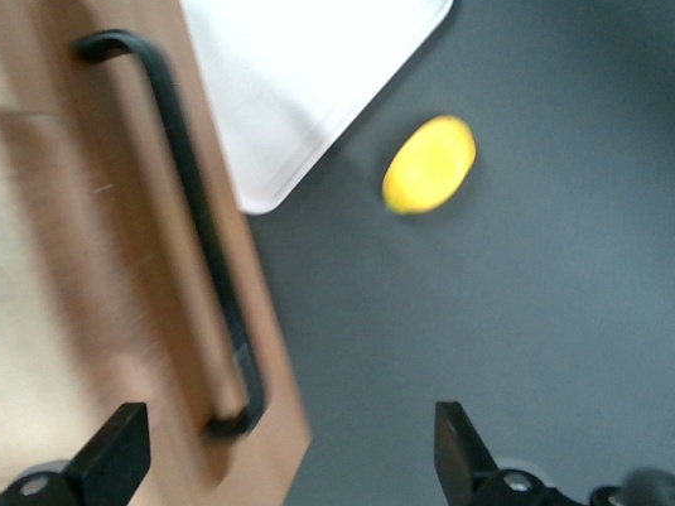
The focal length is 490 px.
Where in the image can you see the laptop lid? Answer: no laptop lid visible
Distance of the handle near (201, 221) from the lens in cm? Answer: 20.5
